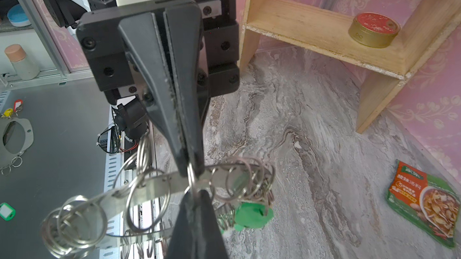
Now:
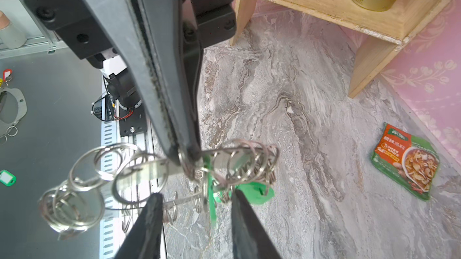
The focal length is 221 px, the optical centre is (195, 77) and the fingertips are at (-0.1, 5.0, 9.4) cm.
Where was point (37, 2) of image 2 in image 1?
[85, 33]
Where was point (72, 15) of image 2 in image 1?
[109, 47]
